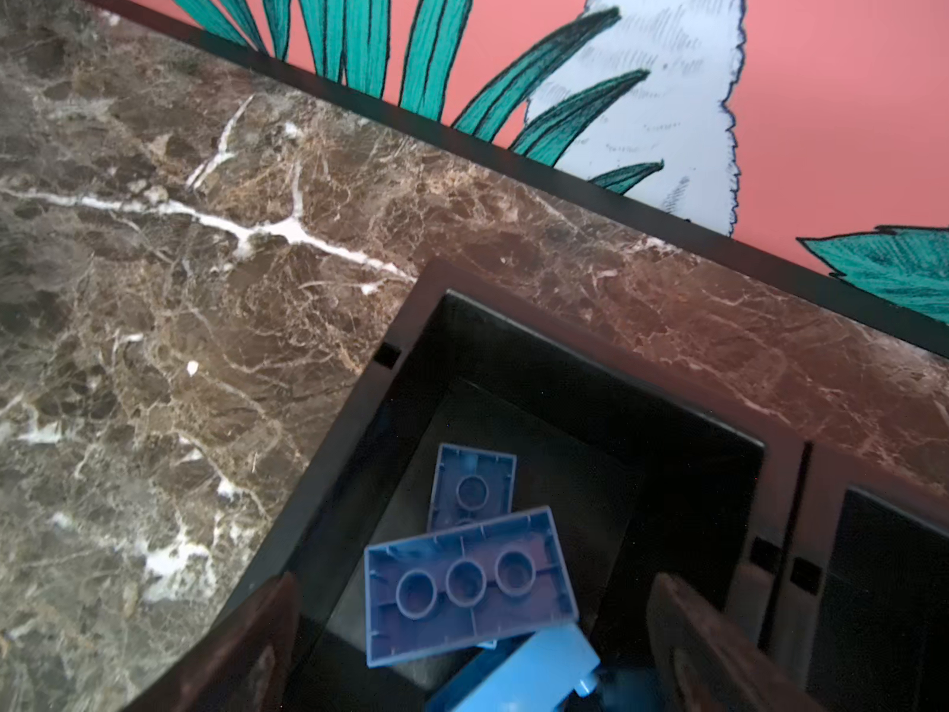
What left-right shift would put the TCP in line with the blue lego at (471, 584), in metres?
Answer: 0.002 m to the right
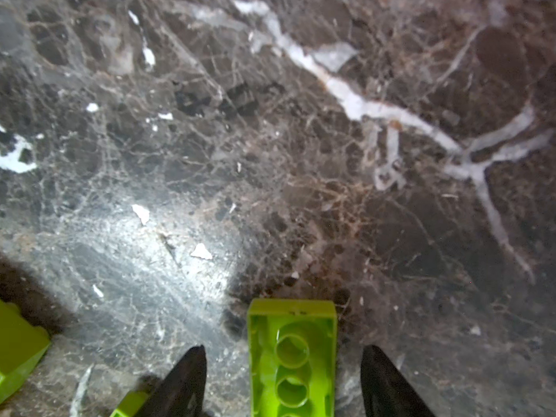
What left-right shift would put the TCP in line with the lime green lego at (290, 326), in metres?
Answer: 0.004 m to the right
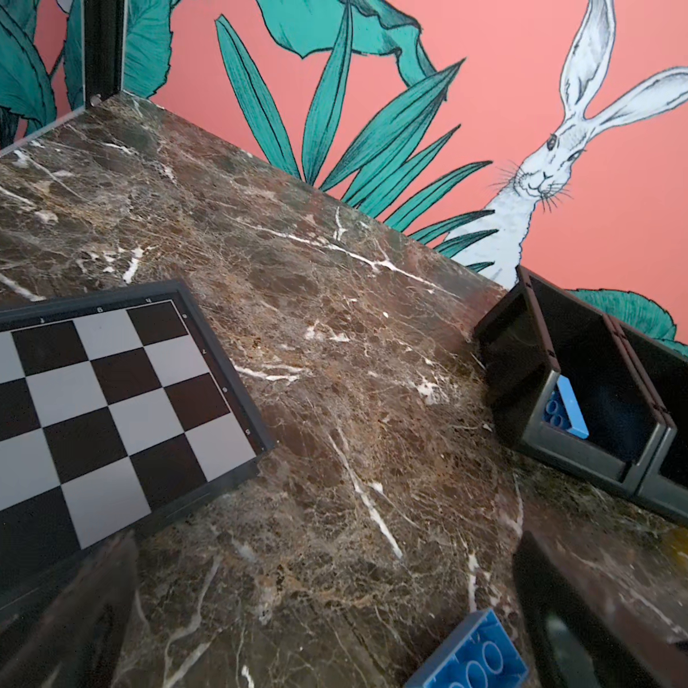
What left-right shift would put the TCP in line with the black plastic bin at (544, 335), in metres?
Answer: 0.196 m to the right
